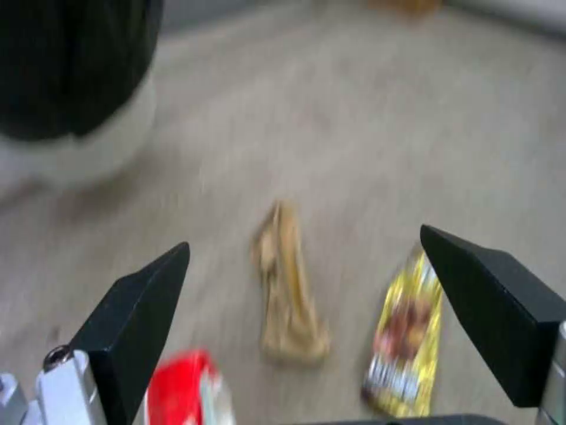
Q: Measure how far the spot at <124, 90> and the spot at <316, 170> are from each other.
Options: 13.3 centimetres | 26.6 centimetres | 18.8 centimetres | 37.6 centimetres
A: 37.6 centimetres
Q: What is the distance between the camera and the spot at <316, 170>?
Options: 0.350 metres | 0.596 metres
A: 0.596 metres
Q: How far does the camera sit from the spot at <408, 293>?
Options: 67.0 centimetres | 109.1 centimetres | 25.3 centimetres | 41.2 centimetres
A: 41.2 centimetres
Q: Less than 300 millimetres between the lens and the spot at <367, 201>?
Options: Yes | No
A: No
